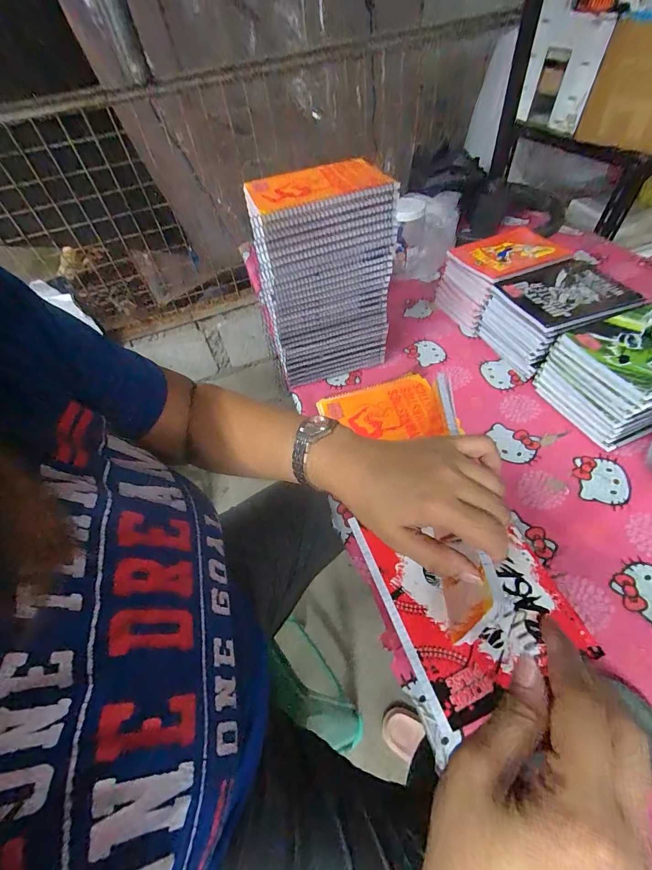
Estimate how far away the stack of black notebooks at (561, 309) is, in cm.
66.9
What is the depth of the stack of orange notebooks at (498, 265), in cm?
77.3
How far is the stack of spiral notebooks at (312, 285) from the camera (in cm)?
62.1
